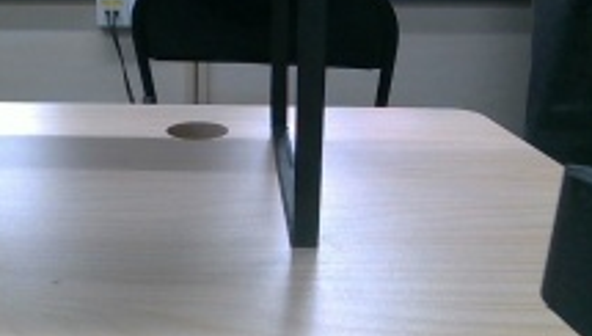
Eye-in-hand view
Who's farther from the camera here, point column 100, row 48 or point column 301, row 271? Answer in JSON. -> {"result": "point column 100, row 48"}
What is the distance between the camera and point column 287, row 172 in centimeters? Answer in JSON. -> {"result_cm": 31.2}
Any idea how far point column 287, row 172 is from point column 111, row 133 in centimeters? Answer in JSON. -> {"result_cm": 15.1}
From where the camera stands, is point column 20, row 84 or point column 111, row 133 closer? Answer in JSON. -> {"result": "point column 111, row 133"}
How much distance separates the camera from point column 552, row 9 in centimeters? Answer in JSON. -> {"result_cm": 129.9}
